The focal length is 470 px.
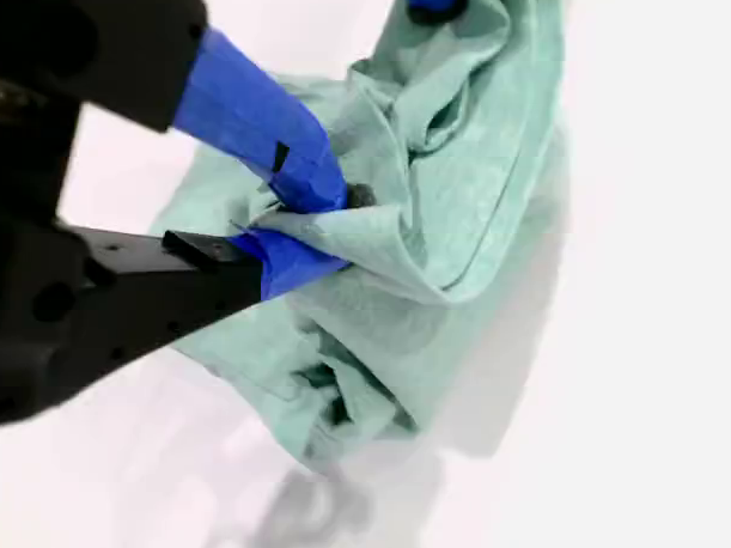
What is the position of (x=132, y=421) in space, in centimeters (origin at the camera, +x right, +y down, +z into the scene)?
(-10.4, 6.6, 20.8)

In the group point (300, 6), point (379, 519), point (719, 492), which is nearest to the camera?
point (719, 492)

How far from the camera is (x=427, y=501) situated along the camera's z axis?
12.6 centimetres

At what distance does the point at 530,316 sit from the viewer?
0.396ft

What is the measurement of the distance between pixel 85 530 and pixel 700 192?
0.876ft

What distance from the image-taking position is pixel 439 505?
0.12 meters

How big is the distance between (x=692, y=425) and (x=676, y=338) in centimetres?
1.9

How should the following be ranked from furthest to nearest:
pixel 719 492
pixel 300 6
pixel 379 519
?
1. pixel 300 6
2. pixel 379 519
3. pixel 719 492

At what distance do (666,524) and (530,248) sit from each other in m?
0.07

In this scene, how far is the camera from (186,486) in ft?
0.60

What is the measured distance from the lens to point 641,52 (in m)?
0.12

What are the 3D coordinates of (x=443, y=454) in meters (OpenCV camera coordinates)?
(0.021, 0.049, 0.126)

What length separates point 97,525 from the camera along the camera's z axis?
20.8cm

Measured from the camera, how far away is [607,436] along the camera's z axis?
4.17 inches

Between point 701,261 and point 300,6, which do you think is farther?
point 300,6

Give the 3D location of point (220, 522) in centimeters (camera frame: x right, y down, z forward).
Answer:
(-5.2, 9.0, 16.8)

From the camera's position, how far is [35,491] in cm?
24.2

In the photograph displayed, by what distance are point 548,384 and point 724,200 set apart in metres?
0.06

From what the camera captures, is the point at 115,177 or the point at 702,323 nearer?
the point at 702,323

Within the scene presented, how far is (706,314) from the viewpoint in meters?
0.10

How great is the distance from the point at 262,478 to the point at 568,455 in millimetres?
102

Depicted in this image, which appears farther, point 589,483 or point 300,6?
point 300,6

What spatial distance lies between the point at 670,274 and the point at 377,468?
0.302 ft
